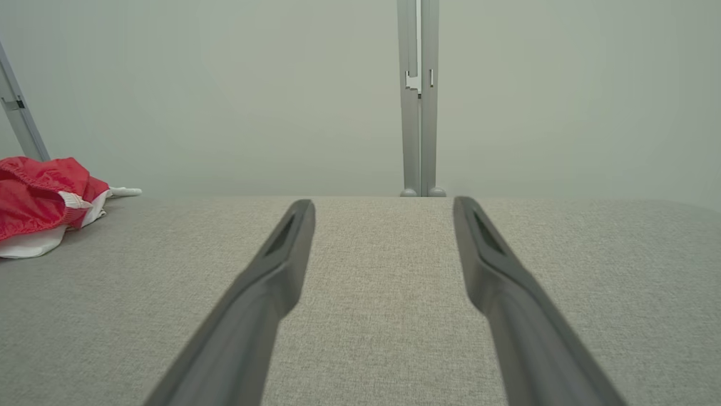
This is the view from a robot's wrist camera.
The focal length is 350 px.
Input: garment visible?
Output: yes
Input: between the spot at pixel (303,163) and the spot at pixel (640,7) which is further from camera
Use a full sentence.
Output: In this photo, of the spot at pixel (303,163) and the spot at pixel (640,7), the more distant one is the spot at pixel (303,163).
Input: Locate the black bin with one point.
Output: I don't see any black bin in this image.
